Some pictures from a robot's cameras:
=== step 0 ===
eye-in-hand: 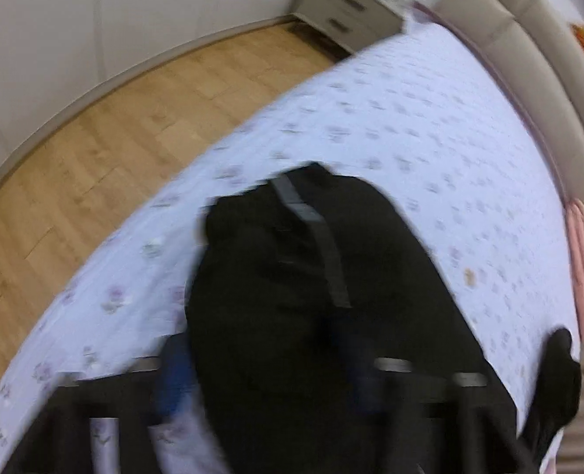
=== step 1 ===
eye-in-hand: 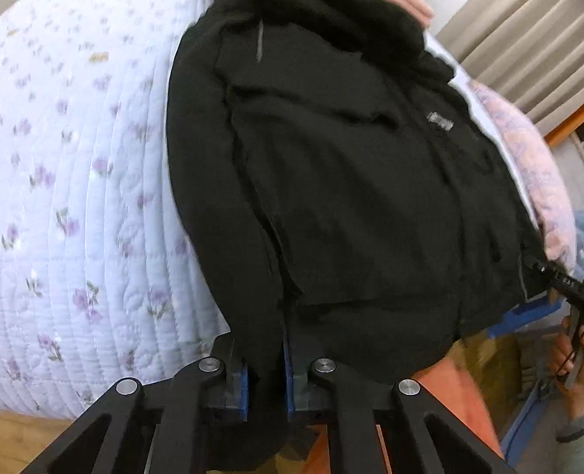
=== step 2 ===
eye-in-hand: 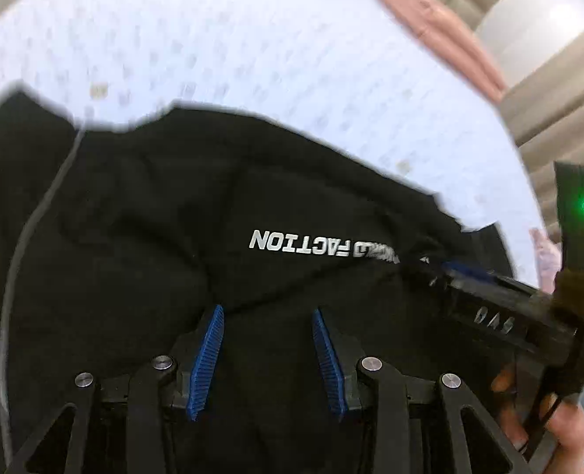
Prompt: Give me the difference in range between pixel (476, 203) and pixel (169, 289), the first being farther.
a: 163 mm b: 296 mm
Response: b: 296 mm

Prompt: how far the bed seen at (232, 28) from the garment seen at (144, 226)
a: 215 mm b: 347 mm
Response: b: 347 mm

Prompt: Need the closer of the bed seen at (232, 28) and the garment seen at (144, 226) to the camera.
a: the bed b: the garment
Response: b: the garment

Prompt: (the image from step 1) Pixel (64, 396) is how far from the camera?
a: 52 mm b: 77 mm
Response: b: 77 mm

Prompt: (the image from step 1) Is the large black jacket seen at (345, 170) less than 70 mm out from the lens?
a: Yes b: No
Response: b: No

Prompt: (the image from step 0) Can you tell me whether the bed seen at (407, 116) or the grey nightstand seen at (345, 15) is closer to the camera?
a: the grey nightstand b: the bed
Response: b: the bed

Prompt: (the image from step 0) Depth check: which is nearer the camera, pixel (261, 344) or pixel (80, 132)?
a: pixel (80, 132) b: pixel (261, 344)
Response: b: pixel (261, 344)

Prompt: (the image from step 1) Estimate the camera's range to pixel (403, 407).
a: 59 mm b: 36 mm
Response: a: 59 mm

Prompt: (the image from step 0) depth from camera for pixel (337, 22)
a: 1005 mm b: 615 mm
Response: a: 1005 mm

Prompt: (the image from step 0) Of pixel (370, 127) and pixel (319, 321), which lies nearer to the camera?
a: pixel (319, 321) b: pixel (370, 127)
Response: a: pixel (319, 321)

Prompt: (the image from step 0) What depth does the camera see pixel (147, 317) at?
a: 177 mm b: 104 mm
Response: b: 104 mm

